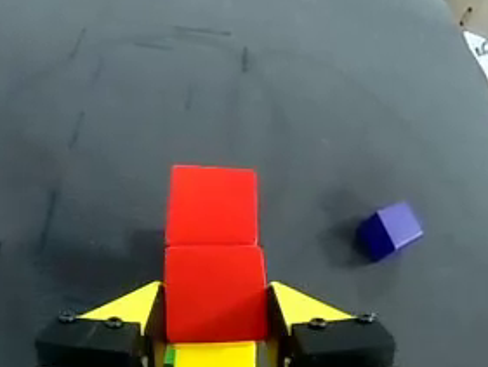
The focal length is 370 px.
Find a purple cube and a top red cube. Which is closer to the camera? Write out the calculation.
Purple cube: at (393, 226), depth ≈ 22.6 cm
Top red cube: at (211, 202), depth ≈ 12.3 cm
Depths: 12.3 < 22.6
Closer to the camera: top red cube
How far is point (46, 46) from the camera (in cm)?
32.4
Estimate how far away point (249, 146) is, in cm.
28.6
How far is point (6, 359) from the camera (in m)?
0.17
